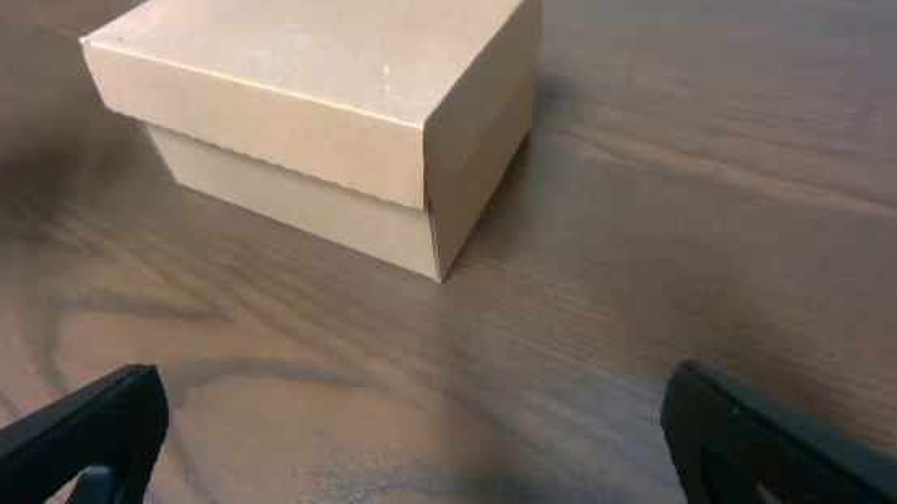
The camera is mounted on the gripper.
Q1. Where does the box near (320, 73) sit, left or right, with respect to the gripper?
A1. left

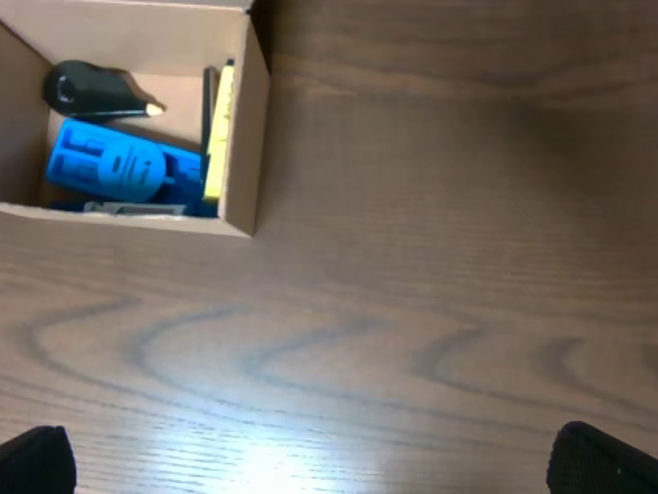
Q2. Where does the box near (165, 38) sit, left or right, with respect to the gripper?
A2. left

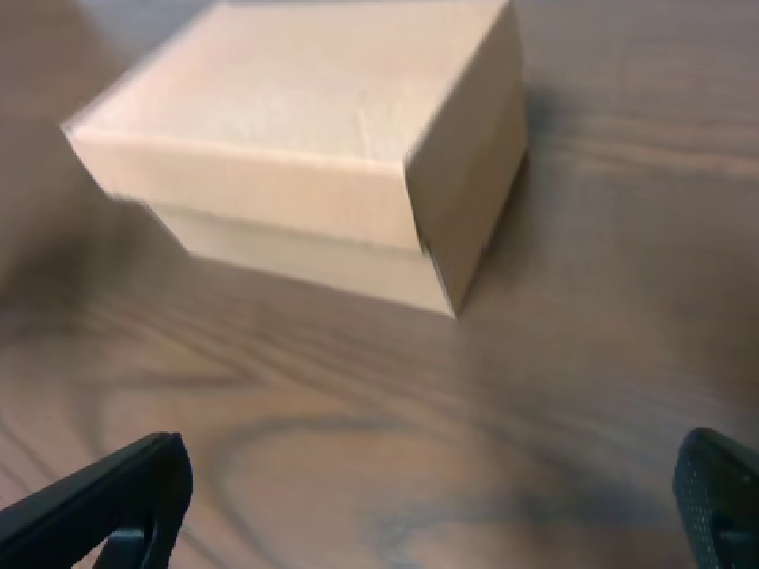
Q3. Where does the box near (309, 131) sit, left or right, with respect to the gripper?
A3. left

